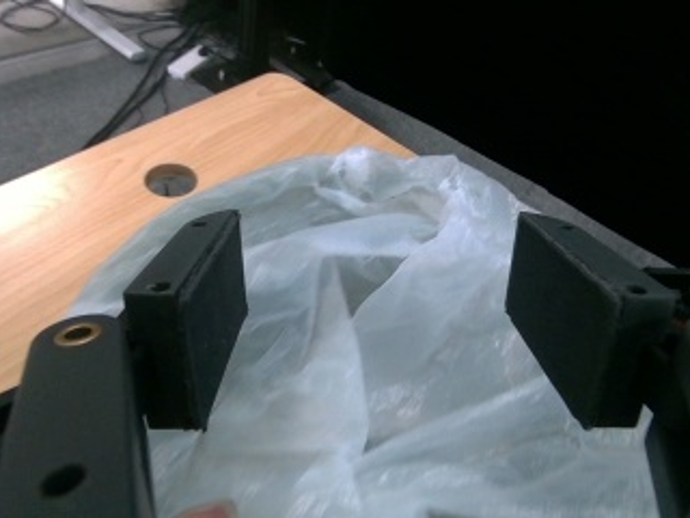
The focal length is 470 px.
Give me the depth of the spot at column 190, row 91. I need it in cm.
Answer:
160.9 centimetres
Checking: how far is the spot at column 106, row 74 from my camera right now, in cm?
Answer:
157.2 centimetres
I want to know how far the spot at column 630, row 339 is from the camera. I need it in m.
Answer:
0.076 metres
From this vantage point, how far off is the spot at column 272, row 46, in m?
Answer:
1.599 metres
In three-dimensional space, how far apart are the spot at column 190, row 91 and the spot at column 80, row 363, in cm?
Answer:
172.2 centimetres
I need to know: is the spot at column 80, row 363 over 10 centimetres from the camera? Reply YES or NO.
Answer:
NO
